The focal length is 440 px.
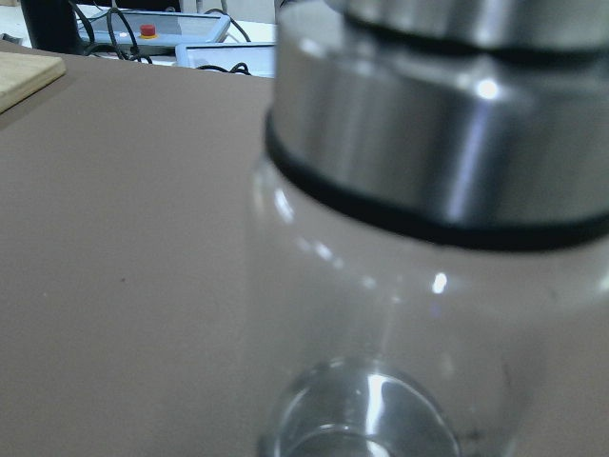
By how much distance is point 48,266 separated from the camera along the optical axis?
24.6cm

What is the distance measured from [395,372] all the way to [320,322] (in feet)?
0.145

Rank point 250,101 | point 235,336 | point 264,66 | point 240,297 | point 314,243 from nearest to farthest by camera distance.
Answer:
1. point 235,336
2. point 240,297
3. point 314,243
4. point 250,101
5. point 264,66

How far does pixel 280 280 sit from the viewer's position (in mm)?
249

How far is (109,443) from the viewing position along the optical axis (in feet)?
0.560

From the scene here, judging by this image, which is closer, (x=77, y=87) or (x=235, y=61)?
(x=77, y=87)

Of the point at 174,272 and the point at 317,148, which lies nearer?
the point at 174,272

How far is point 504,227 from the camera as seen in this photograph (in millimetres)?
306

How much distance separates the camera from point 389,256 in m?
0.273

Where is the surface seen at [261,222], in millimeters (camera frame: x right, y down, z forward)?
(-29, -3, 291)

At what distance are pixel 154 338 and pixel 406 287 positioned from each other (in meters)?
0.139

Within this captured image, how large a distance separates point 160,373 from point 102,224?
0.404 feet

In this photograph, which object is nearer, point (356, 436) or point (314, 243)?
point (356, 436)

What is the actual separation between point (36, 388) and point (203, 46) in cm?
76.0

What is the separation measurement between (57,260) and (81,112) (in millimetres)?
207

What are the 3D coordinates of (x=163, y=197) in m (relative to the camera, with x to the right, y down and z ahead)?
(-0.099, -0.021, 0.306)

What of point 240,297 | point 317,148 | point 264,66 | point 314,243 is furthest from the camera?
point 264,66

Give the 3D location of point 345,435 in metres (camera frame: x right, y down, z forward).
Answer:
(0.017, 0.088, 0.186)

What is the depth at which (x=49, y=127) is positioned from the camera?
0.377 metres

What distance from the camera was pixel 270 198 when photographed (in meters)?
0.314

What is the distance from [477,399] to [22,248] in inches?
10.11

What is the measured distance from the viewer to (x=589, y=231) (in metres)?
0.308

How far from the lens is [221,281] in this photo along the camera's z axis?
0.804 ft
